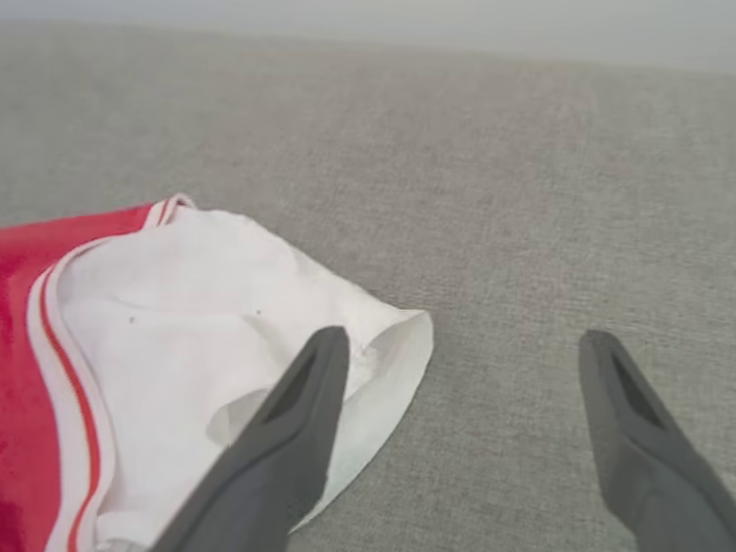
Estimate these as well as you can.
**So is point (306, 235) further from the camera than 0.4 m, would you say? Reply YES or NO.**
NO.

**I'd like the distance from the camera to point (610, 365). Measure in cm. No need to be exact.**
9 cm.

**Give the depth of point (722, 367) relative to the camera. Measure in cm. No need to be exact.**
19 cm.

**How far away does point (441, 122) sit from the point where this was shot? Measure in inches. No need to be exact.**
11 in.

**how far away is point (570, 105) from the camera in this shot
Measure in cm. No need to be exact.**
28 cm.

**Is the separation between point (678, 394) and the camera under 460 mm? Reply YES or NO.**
YES.

